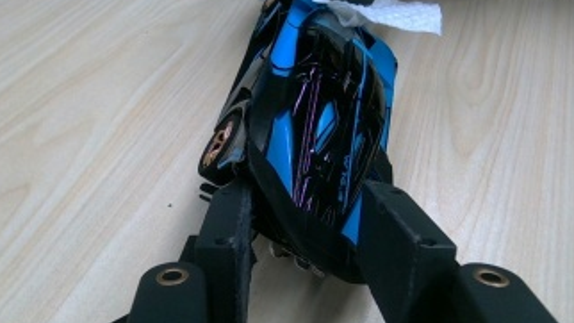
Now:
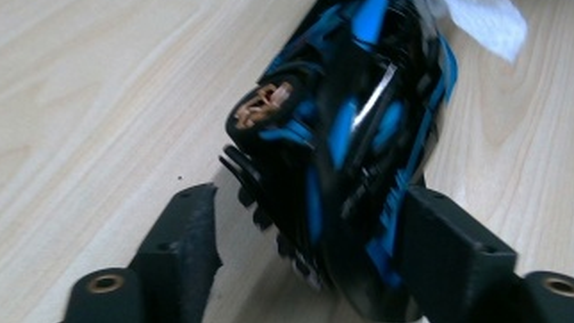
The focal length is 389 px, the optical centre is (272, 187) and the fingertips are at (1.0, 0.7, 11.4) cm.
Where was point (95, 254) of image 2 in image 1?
[94, 281]
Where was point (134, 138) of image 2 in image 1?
[126, 170]
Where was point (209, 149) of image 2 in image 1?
[195, 177]
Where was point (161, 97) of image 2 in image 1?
[150, 130]
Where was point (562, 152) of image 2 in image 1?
[527, 160]
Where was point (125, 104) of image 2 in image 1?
[117, 139]
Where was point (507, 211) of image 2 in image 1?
[476, 218]
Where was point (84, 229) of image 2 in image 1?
[83, 258]
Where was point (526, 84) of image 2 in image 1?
[492, 97]
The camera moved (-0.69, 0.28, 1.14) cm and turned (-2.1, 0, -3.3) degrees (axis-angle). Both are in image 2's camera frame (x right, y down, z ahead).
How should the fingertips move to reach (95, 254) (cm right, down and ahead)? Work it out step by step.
Match in image 1: (94, 281)
Lens distortion: small
With the camera's turn undone = (94, 281) rotated by (2.1, 0, 3.3) degrees = (91, 256)
Shift in x = 91 - 95 = -4 px, too small to triangulate
Depth by eye: about 13.0 cm
Right of the camera = (x - centre x) * depth / focal length = (95 - 272) * 13.0 / 389 = -5.9 cm
Down from the camera = (y - centre y) * depth / focal length = (254 - 187) * 13.0 / 389 = 2.2 cm
From the fingertips = (right, down, depth) - fingertips = (-5.9, 2.2, 13.0) - (1.0, 0.7, 11.4) = (-6.9, 1.5, 1.6) cm
Between the fingers? no
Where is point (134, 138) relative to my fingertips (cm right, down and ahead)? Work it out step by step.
Match in image 1: (126, 170)
Lens distortion: small
With the camera's turn undone = (126, 170) rotated by (2.1, 0, 3.3) degrees = (127, 147)
Shift in y = 147 - 138 = 9 px, too small to triangulate
Depth by eye: about 15.7 cm
Right of the camera = (x - centre x) * depth / focal length = (134 - 272) * 15.7 / 389 = -5.6 cm
Down from the camera = (y - centre y) * depth / focal length = (138 - 187) * 15.7 / 389 = -2.0 cm
From the fingertips = (right, down, depth) - fingertips = (-5.6, -2.0, 15.7) - (1.0, 0.7, 11.4) = (-6.6, -2.7, 4.3) cm
Between the fingers? no
